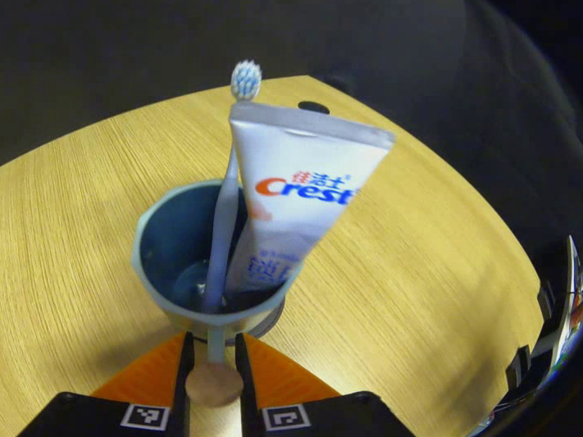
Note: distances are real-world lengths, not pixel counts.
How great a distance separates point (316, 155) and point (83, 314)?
0.254 metres

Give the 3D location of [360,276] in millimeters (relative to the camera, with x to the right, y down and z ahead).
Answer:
(75, 66, 263)

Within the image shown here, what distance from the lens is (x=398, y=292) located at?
26.4 centimetres

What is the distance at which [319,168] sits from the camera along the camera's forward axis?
0.071 m

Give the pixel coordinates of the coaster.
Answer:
[271, 321]

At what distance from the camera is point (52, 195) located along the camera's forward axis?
0.232 meters

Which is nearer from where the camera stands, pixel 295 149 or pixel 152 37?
pixel 295 149

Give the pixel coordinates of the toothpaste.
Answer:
(296, 197)

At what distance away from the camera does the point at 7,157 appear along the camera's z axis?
0.682 ft

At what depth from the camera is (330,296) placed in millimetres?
242

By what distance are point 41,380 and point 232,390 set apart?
0.223m

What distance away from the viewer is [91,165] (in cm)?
27.2

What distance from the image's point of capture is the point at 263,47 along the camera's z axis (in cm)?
38.1

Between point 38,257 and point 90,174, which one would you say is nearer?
point 38,257

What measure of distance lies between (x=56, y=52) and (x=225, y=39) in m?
0.261

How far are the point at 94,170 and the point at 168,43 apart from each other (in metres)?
0.241

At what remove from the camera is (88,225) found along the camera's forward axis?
22.9 centimetres

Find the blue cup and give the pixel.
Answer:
(181, 252)

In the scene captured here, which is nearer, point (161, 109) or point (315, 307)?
point (315, 307)

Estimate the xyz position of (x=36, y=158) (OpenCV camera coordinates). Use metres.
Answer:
(-0.365, -0.111, 0.241)

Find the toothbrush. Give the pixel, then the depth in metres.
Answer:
(226, 197), 0.140 metres
